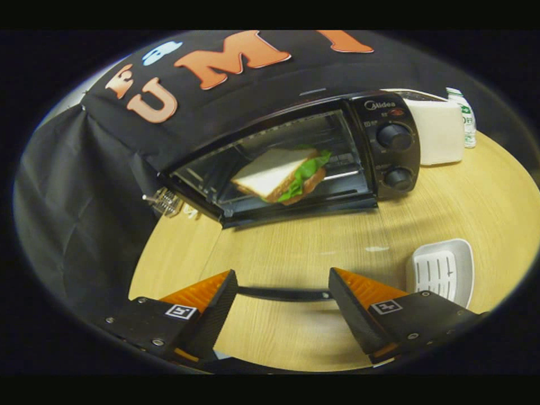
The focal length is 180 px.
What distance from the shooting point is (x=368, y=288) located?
0.095 m

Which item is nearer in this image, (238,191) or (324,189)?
(324,189)

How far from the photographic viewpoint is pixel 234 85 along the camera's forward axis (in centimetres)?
50.2

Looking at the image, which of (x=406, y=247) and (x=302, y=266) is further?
(x=302, y=266)

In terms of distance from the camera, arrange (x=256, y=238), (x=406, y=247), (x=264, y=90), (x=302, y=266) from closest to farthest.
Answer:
(x=406, y=247) → (x=302, y=266) → (x=256, y=238) → (x=264, y=90)

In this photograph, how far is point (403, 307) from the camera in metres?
0.059

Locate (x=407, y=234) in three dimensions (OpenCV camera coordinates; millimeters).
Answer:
(183, 48, 193)

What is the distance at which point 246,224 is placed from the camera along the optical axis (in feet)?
1.178

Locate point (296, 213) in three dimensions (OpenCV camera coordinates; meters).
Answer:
(0.043, 0.021, 0.300)

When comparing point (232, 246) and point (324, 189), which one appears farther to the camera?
point (232, 246)

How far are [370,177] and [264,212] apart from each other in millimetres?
198

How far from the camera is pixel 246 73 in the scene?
0.454 meters

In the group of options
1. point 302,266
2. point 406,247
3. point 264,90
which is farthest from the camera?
point 264,90

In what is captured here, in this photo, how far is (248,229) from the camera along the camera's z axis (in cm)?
37.5

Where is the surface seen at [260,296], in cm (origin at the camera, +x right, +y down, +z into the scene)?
(-1.6, 15.9, 24.2)

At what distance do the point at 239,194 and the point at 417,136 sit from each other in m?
0.332

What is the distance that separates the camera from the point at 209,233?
458 millimetres

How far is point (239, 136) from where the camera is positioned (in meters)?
0.207

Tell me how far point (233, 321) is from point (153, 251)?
1.910 ft

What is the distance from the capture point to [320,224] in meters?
0.287

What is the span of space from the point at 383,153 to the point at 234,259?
12.67 inches

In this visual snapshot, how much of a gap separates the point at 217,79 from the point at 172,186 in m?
0.487

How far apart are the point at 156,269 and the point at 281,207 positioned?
529mm
